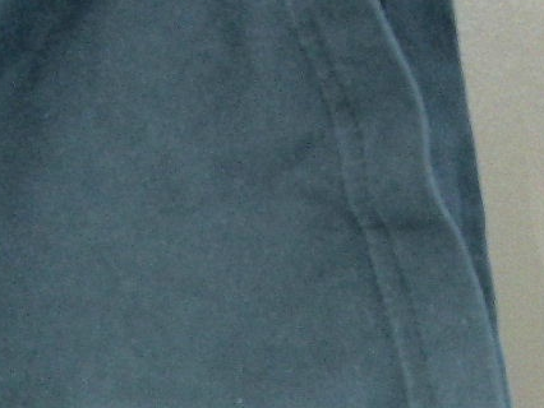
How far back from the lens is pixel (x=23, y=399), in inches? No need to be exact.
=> 6 in
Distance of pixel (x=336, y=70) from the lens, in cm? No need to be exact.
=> 13 cm
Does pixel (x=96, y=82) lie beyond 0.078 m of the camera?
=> yes
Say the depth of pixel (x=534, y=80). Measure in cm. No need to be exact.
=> 14 cm
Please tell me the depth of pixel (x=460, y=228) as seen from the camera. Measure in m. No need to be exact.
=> 0.14 m
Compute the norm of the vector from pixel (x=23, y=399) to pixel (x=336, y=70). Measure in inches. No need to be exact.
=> 5 in
